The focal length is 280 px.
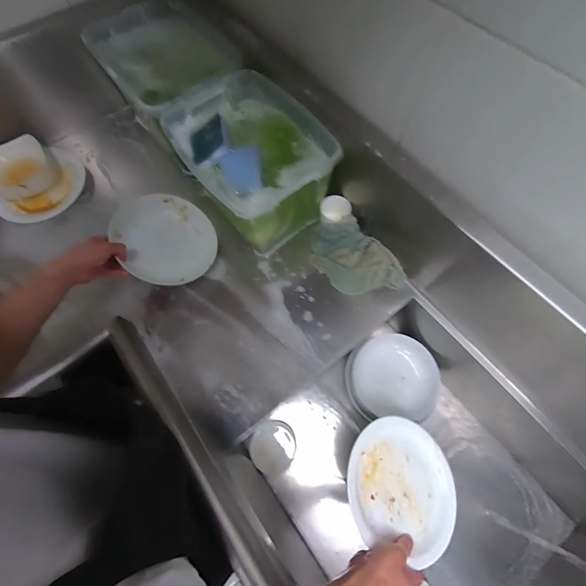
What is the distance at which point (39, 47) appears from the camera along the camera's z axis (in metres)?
0.776

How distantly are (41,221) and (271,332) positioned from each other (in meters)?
0.672

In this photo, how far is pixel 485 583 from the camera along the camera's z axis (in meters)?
0.603

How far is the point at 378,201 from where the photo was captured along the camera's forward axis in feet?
2.066

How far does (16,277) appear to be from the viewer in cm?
67.3

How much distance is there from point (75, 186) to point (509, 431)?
4.091 ft

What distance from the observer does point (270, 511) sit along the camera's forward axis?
2.011 feet

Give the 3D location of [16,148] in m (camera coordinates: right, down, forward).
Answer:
(-0.688, -0.359, 0.695)

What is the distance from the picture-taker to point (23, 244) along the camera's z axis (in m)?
0.700

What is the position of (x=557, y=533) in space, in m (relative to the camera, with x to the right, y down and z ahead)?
(0.587, 0.533, 0.619)

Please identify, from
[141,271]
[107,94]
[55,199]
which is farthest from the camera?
[107,94]

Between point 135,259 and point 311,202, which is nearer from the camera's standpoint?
point 135,259

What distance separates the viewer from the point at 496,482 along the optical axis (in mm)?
673

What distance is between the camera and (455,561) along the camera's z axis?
63.9cm

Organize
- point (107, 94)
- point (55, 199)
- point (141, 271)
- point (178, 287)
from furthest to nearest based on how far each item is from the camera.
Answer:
1. point (107, 94)
2. point (55, 199)
3. point (178, 287)
4. point (141, 271)

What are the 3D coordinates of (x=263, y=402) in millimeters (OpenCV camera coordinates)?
(-58, 211, 541)

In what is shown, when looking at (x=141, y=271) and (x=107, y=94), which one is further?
(x=107, y=94)

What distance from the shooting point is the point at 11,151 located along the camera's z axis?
0.695m

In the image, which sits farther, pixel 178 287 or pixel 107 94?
pixel 107 94

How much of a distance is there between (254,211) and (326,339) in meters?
0.295

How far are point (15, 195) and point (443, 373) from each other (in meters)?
1.200

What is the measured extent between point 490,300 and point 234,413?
0.568 metres

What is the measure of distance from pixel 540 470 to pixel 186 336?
0.870 m
